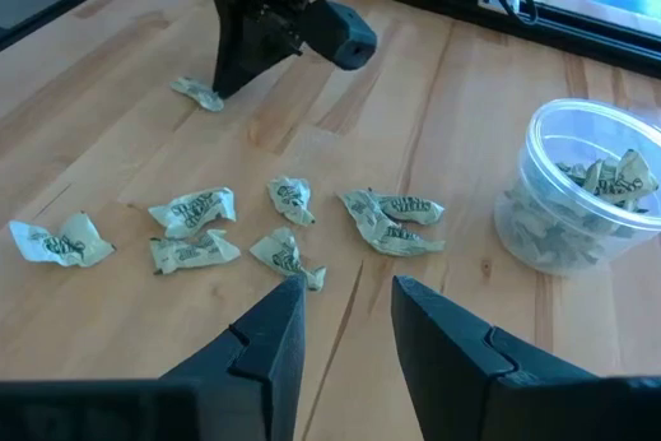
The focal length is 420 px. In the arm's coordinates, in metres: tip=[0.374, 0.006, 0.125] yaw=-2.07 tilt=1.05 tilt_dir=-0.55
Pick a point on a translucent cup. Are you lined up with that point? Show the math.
Translucent cup: at (566, 231)
Spot straight below the gripper: (313, 427)
Offset right in the picture: about 0.149 m
Offset up in the picture: about 0.103 m
Picture right, in the arm's axes = (cos(yaw), sin(yaw)) = (cos(-2.07), sin(-2.07)) = (-0.479, -0.878)
Picture up, in the arm's axes = (-sin(yaw), cos(yaw)) = (0.878, -0.479)
Move = offset right * picture right + offset up * picture up = 0.149 * (-0.479, -0.878) + 0.103 * (0.878, -0.479) = (0.019, -0.180) m
New position = tip + move = (0.374, 0.006) + (0.019, -0.180) = (0.393, -0.174) m
Distance to move = sqrt(0.019^2 + (-0.180)^2) = 0.181 m
Lined up (within 0.02 m)? 0.181 >= 0.02, so no
